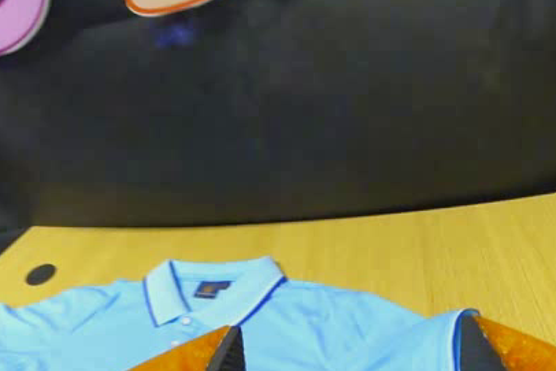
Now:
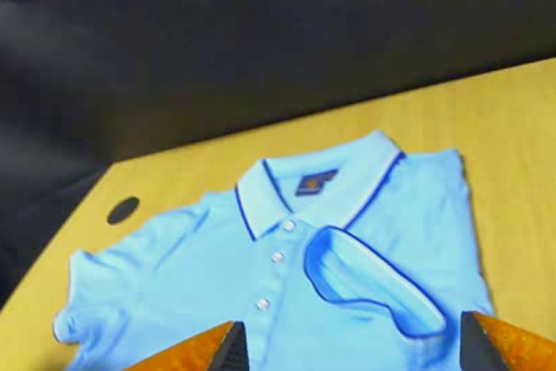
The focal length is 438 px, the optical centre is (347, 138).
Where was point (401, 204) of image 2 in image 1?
[280, 319]
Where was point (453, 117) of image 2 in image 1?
[332, 252]
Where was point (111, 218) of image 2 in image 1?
[29, 279]
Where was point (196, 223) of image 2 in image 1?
[107, 302]
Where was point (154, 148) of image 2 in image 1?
[72, 223]
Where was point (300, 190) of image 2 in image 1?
[198, 293]
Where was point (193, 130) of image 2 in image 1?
[111, 217]
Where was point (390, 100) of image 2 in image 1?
[284, 228]
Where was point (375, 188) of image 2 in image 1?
[259, 303]
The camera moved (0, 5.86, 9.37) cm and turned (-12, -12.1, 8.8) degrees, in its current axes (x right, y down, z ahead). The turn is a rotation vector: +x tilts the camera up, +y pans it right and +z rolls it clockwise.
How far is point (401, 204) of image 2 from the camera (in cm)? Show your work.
In image 1: (280, 319)
Lens distortion: too large to triangulate
Depth by eye ≈ 33.4 cm
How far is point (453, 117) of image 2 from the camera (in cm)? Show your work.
In image 1: (332, 252)
Lens distortion: too large to triangulate
Depth by eye ≈ 40.5 cm
